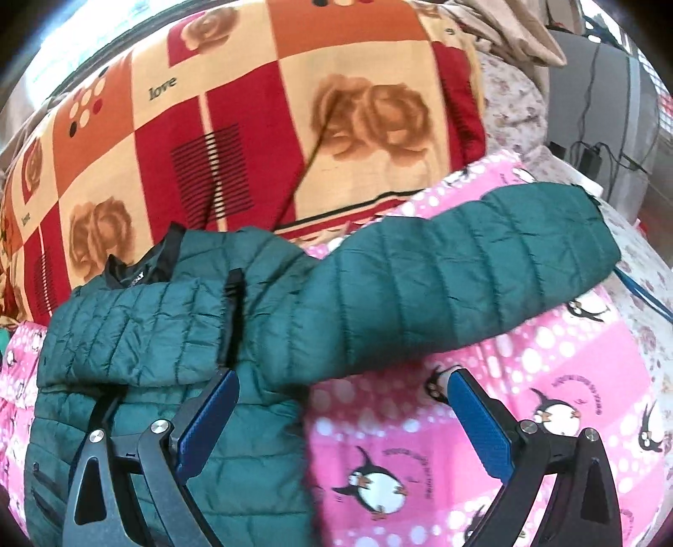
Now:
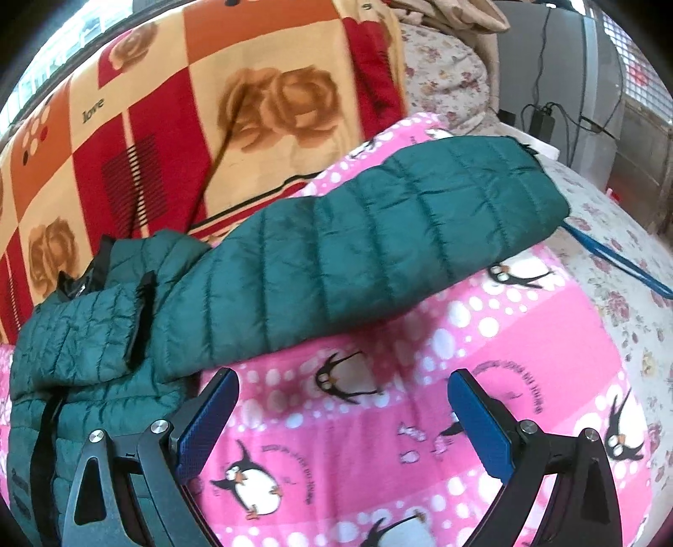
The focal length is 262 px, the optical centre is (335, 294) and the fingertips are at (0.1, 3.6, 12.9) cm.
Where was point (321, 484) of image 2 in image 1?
[440, 479]
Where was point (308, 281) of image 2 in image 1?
[439, 301]
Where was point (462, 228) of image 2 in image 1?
[553, 269]
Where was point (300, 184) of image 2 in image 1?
[394, 201]
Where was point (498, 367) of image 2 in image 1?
[573, 380]
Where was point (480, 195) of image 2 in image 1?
[564, 242]
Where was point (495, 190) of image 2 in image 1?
[574, 239]
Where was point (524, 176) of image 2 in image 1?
[592, 226]
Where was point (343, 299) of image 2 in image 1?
[468, 320]
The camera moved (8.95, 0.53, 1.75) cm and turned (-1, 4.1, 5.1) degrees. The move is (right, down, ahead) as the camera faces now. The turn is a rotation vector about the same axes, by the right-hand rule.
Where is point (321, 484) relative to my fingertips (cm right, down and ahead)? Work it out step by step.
In image 1: (440, 479)
Lens distortion: too large to triangulate
Depth by eye ≈ 14.0 cm
Right of the camera ≈ -0.9 cm
Down from the camera ≈ 12.6 cm
Offset = (right, down, depth) − fingertips = (-0.9, 12.6, 14.0) − (0.1, 3.6, 12.9) = (-1.0, 9.0, 1.1) cm
Between the fingers? no
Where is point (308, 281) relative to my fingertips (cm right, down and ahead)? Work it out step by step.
In image 1: (439, 301)
Lens distortion: small
With the camera's turn undone = (439, 301) rotated by (1, -4.1, -5.1) degrees = (418, 288)
Disparity in x = 418 − 308 = 110 px
Pixels from centre = 418 − 335 = 83 px
Depth = (focal length × move right − pixels from centre × move ahead) / disparity = (262 × 8.95 − 83 × 1.75) / 110 = (2344.9 − 145.25) / 110 = 2199.65 / 110 = 20.0 cm
Right of the camera = (x − centre x) × depth / focal length = (308 − 335) × 20.0 / 262 = -2.1 cm
Down from the camera = (y − centre y) × depth / focal length = (281 − 294) × 20.0 / 262 = -1.0 cm
Offset = (right, down, depth) − fingertips = (-2.1, -1.0, 20.0) − (0.1, 3.6, 12.9) = (-2.2, -4.6, 7.1) cm
Between the fingers? no
